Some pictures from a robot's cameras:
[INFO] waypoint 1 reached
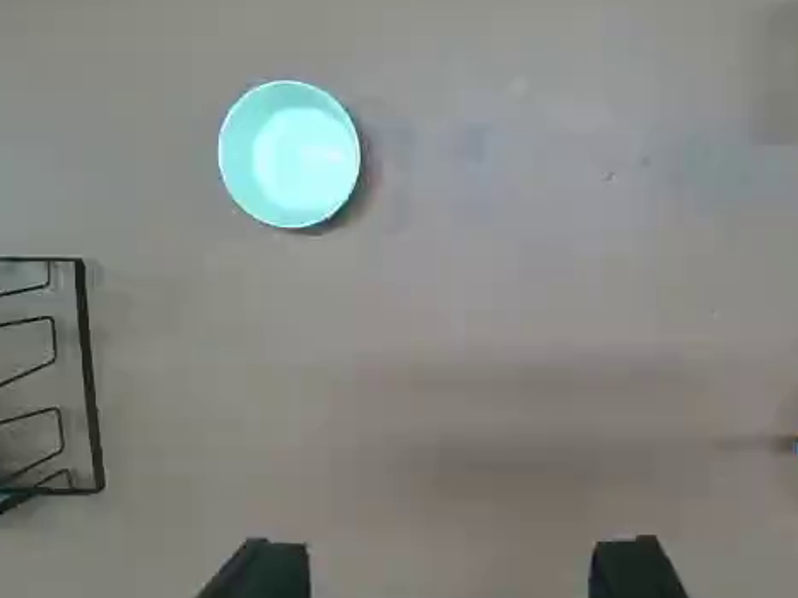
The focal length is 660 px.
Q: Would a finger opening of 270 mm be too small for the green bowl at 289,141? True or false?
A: false
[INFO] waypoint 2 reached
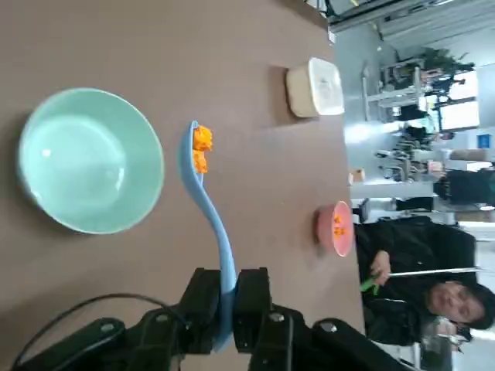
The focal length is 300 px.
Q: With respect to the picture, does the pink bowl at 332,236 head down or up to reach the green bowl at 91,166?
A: up
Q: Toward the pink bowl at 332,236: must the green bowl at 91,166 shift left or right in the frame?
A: right
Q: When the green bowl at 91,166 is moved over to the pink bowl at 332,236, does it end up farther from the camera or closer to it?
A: farther
